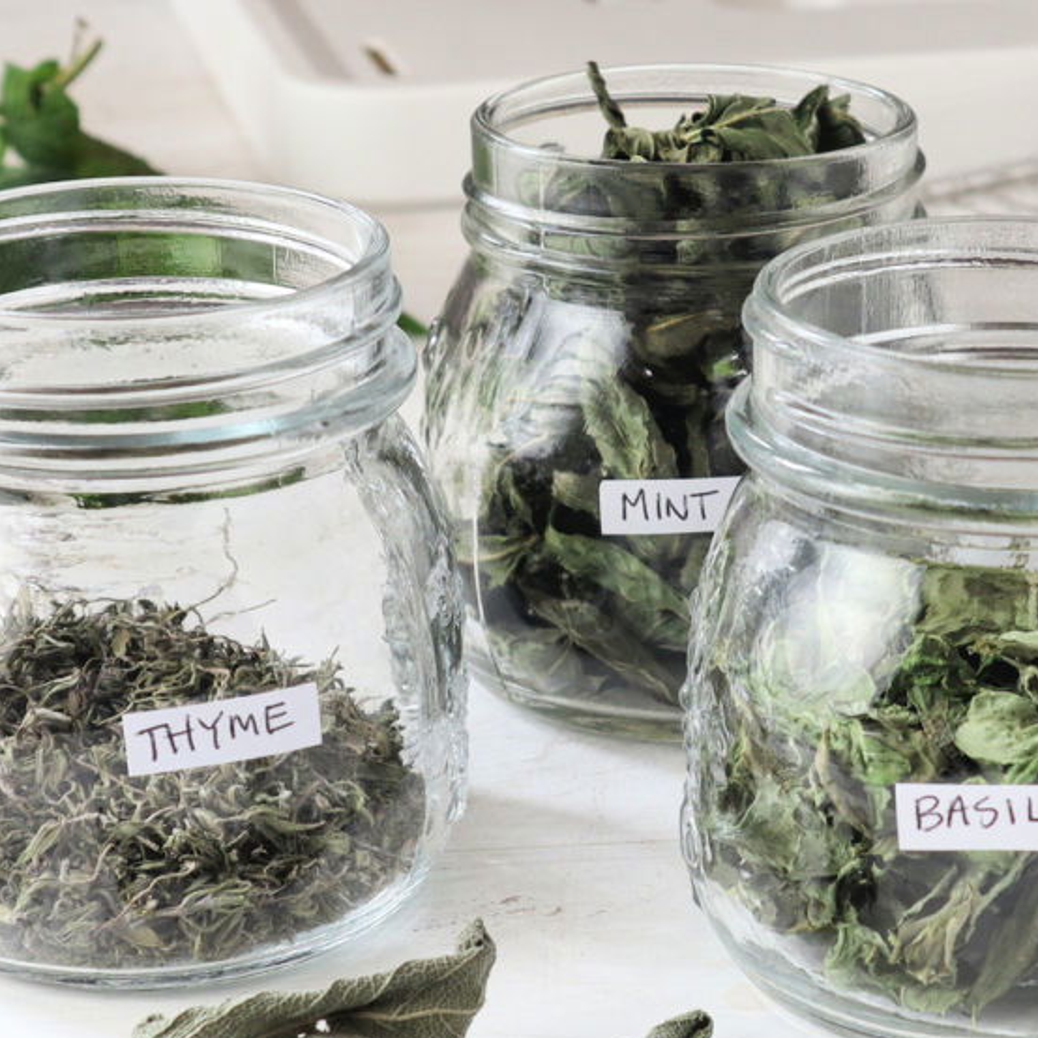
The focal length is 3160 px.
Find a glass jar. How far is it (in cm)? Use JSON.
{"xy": [143, 583], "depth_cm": 41.7}
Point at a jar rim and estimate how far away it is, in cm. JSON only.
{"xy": [128, 323], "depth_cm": 38.7}
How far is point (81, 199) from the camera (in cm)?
44.8
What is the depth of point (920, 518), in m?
0.382
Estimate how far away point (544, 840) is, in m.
0.465
